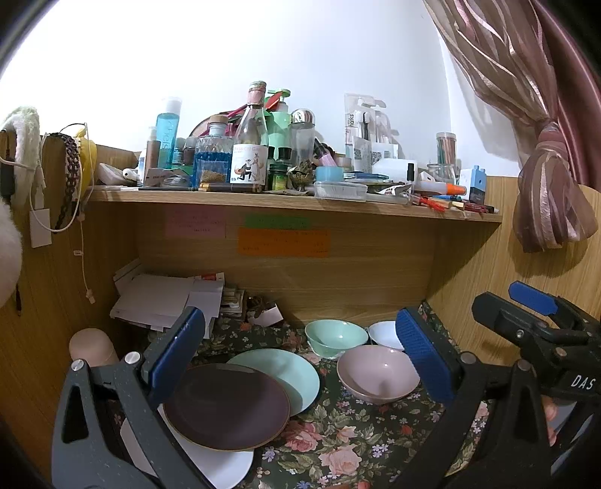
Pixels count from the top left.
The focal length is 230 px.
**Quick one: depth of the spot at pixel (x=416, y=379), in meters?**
about 0.317 m

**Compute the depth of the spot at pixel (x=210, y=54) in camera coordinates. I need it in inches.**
about 15.3 in

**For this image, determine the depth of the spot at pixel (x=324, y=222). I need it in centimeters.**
about 51.5 cm

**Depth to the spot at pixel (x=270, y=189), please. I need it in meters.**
about 0.327 m

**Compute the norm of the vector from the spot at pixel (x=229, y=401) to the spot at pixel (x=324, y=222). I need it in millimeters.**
about 413 mm

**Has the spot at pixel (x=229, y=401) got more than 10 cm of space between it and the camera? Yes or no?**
yes

